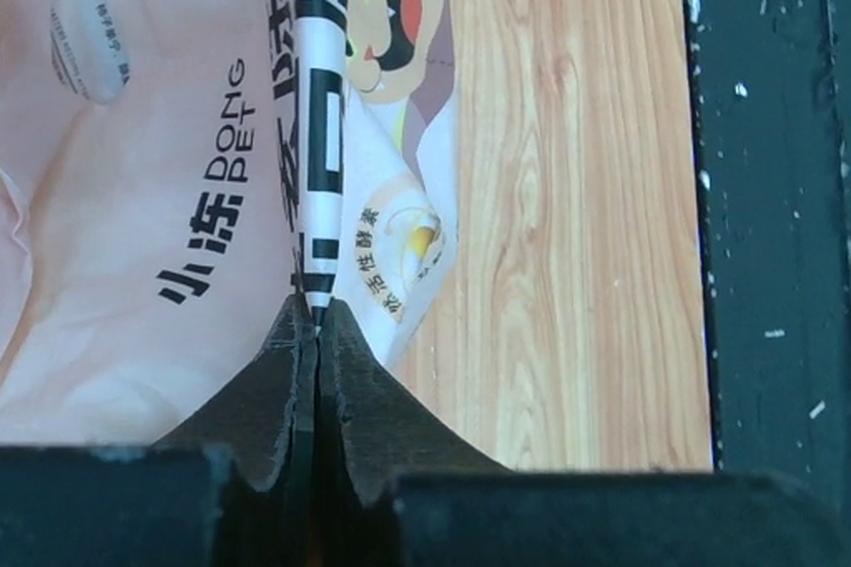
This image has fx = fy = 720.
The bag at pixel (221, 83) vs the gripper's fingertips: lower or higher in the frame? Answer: higher
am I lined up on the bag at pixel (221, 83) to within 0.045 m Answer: yes
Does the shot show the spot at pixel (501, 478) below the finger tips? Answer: yes
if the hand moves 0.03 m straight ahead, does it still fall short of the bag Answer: yes
